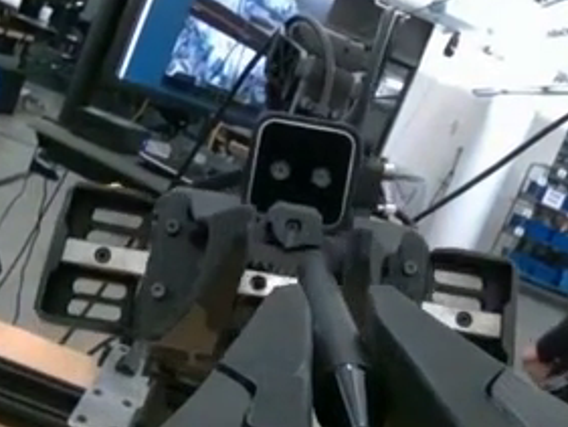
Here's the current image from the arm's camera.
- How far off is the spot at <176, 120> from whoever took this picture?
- 1290 mm.
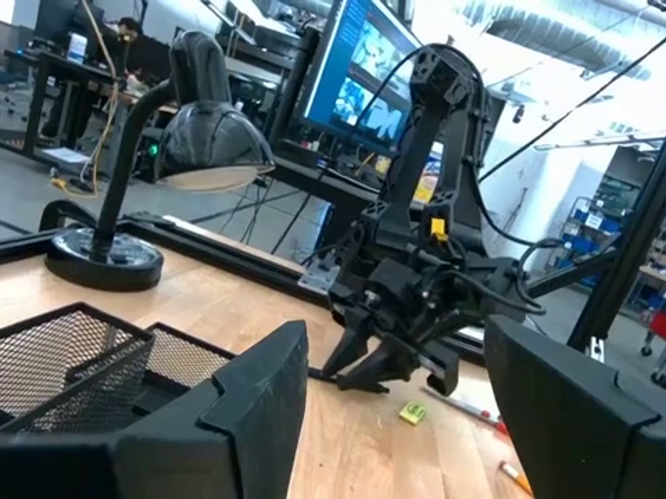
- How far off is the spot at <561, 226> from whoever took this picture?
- 4629 mm.
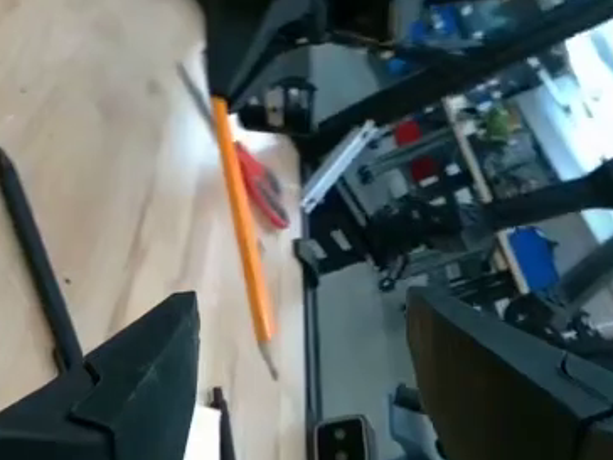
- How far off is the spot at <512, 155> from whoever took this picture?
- 4451 mm.
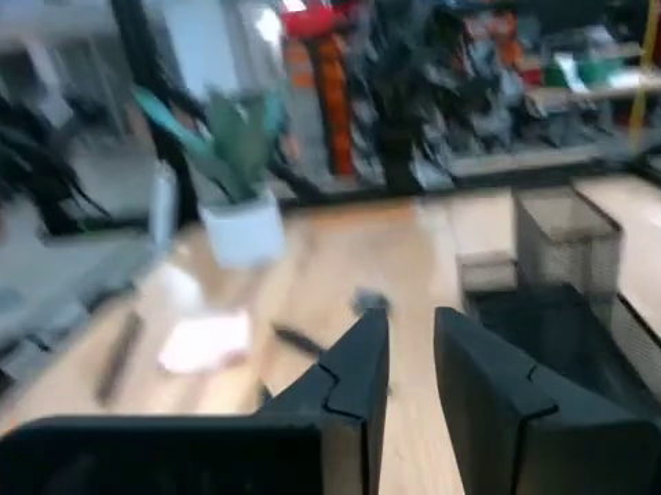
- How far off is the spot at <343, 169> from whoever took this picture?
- 2693 mm.
